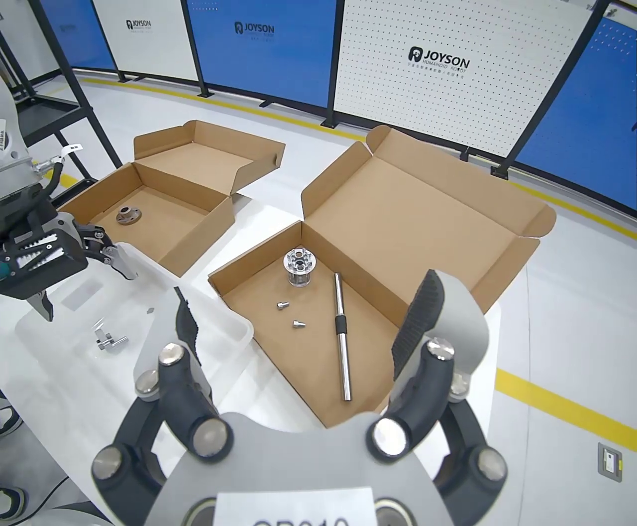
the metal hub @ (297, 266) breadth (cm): 5
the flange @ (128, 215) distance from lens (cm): 53
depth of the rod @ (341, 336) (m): 0.39
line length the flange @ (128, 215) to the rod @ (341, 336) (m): 0.54
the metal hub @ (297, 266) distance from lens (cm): 42
